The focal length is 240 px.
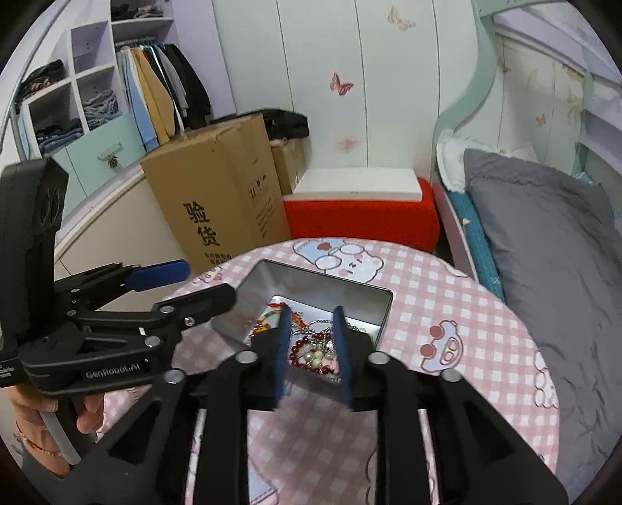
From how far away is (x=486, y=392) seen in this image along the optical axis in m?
0.158

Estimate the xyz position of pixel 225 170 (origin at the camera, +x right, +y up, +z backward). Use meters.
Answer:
(-0.265, 0.258, -0.690)

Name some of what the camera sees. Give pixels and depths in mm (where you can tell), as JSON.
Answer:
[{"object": "dark red bead bracelet", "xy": [311, 356]}, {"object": "tall cardboard box", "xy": [218, 194], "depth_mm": 763}, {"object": "grey blanket", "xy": [544, 232]}]

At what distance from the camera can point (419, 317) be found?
0.242 metres

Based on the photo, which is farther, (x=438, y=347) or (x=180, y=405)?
(x=438, y=347)

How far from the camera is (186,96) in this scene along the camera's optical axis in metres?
0.923

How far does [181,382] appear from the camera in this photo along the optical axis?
59mm

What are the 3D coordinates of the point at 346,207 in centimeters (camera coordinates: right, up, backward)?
(16.6, 21.0, -109.7)

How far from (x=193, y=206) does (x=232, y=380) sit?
898 mm

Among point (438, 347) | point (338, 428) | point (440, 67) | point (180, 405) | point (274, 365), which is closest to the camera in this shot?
point (180, 405)

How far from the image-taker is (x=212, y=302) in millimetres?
125

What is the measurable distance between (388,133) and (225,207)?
3.032ft

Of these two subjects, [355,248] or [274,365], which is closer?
[274,365]

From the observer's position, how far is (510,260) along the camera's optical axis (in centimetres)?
52.3

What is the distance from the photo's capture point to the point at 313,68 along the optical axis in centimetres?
96.5

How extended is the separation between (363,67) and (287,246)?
1101 millimetres

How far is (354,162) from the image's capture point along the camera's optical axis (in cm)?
129.6

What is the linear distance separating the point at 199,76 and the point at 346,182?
1.041m
